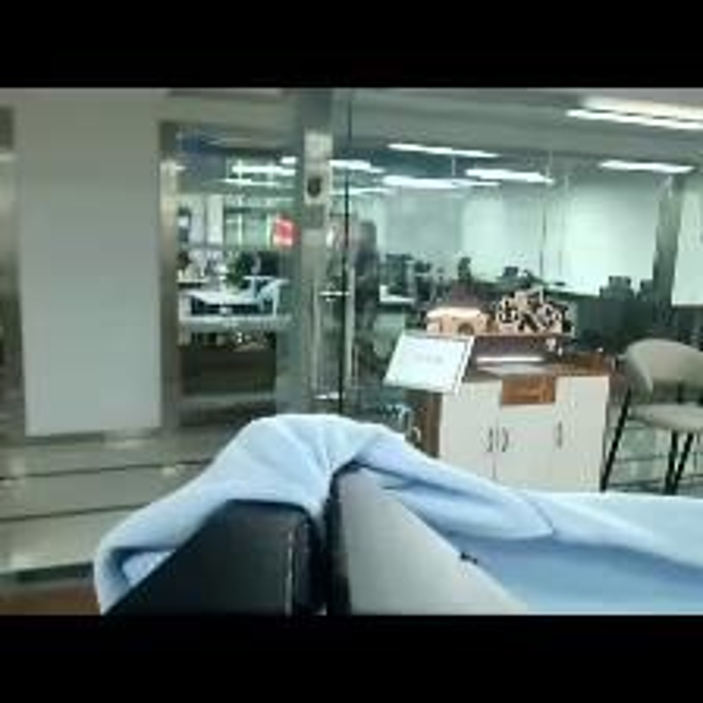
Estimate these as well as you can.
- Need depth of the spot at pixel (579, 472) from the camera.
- 10.6 ft.
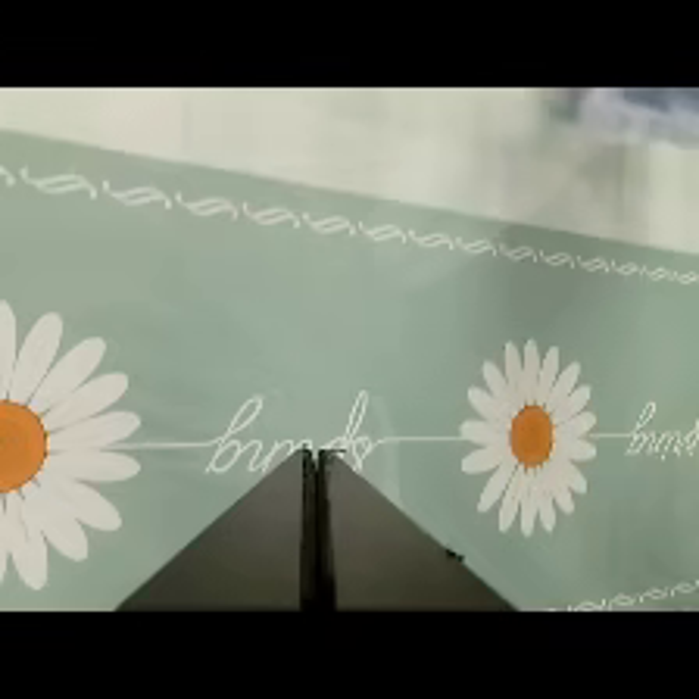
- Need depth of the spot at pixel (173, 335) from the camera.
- 1.2 ft.
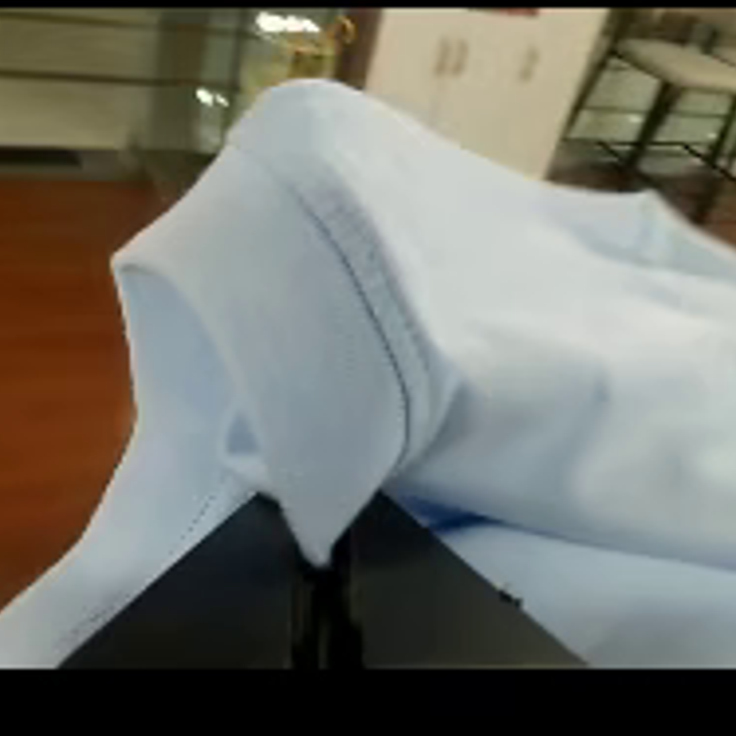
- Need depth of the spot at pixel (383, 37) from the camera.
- 8.2 ft.
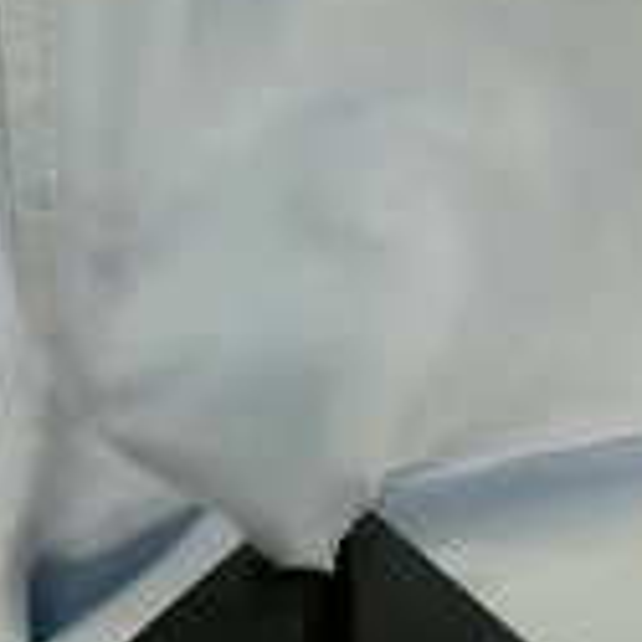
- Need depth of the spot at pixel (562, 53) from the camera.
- 0.7 ft.
